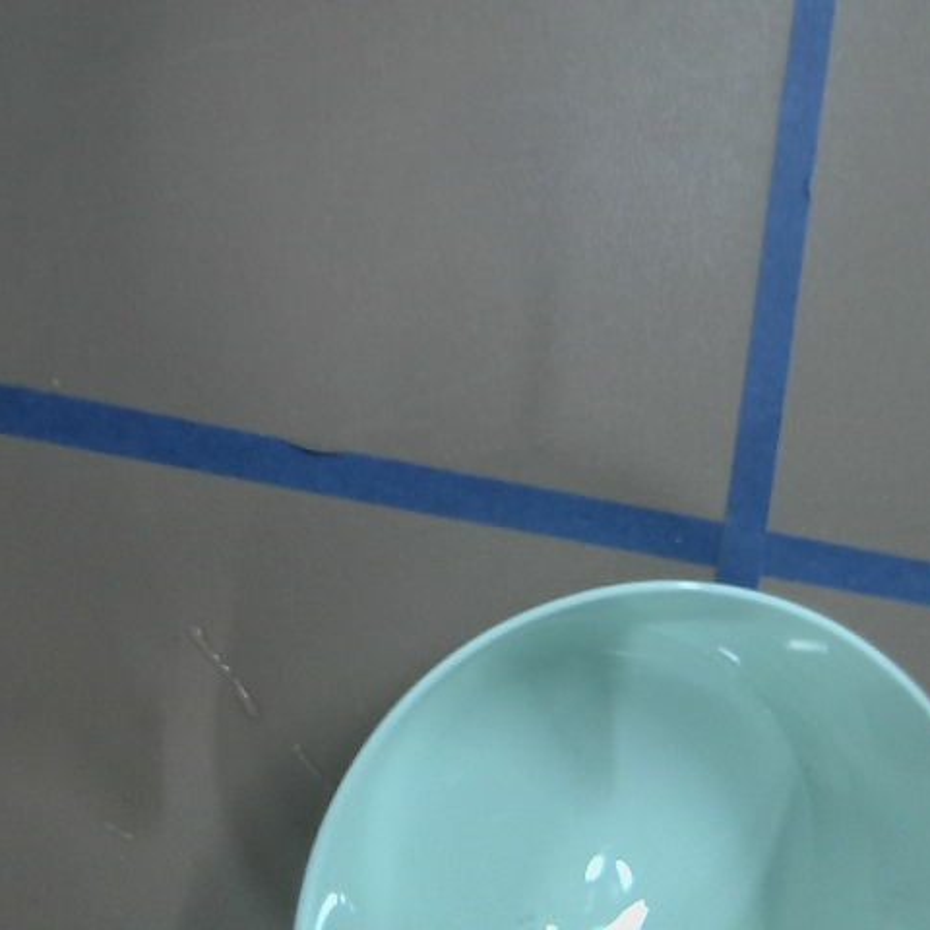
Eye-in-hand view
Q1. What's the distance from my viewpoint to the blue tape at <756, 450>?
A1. 18.8 cm.

